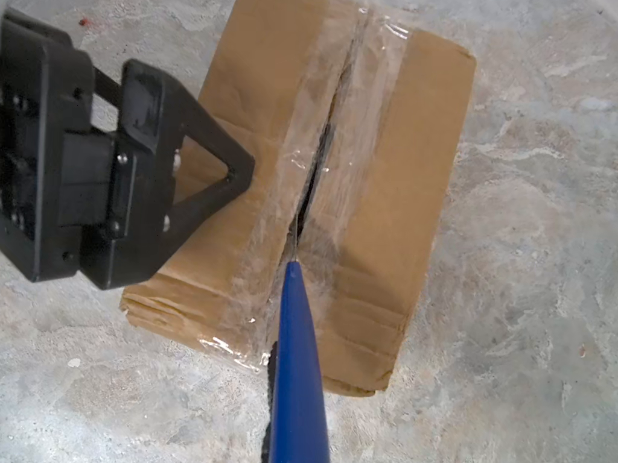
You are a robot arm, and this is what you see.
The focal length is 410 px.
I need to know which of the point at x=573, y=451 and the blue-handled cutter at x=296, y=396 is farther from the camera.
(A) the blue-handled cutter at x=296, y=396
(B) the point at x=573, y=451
B

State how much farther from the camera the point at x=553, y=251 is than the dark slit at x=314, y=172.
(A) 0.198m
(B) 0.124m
A

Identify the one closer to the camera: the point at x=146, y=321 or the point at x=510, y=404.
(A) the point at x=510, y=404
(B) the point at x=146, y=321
B

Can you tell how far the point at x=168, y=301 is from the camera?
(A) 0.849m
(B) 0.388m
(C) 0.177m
C

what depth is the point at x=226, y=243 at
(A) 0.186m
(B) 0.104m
A

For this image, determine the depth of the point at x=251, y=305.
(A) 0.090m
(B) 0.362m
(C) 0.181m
C

